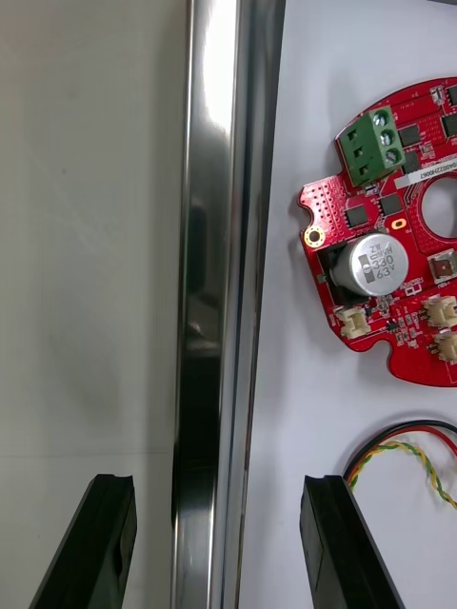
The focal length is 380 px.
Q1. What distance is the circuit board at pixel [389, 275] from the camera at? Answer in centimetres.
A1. ~9.3 cm

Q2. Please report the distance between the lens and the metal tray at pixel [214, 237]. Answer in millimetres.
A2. ~83 mm

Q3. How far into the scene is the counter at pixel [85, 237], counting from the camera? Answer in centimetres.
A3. ~11.1 cm

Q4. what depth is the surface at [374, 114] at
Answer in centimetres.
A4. ~9.5 cm

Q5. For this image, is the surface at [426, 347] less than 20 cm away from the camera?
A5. yes

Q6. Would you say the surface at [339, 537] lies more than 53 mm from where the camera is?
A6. yes

